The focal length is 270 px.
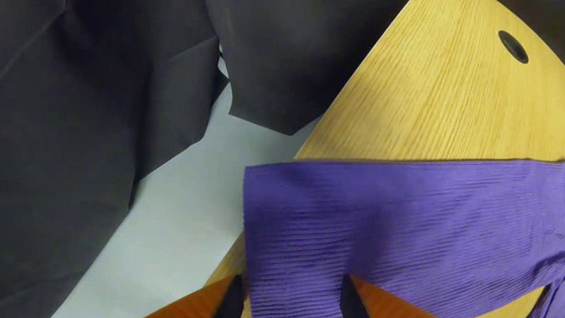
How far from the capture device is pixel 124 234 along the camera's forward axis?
95.6 cm

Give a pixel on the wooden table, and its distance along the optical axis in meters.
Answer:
(453, 97), 0.188 meters

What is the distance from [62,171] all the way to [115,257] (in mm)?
738

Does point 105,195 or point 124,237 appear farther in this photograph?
point 124,237

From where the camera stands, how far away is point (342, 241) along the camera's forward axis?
0.147 metres

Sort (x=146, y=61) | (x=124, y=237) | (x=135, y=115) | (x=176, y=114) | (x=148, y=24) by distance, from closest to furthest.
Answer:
(x=148, y=24), (x=146, y=61), (x=135, y=115), (x=176, y=114), (x=124, y=237)

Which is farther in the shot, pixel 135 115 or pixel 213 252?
pixel 213 252

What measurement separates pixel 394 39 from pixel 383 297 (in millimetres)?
217

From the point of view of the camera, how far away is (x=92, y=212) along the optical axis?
26.69 inches

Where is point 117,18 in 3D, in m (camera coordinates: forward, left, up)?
(0.381, 0.332, 0.333)

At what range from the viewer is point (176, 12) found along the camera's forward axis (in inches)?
19.15

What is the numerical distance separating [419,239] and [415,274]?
0.093ft

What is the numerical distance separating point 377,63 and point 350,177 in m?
0.108

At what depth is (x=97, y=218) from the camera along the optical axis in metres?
0.731

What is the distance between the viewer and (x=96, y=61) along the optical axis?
40.5 cm

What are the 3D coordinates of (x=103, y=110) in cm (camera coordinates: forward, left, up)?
(51.2, 42.4, 14.1)

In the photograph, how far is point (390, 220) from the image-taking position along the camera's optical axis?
154 mm

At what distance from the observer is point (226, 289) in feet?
0.372
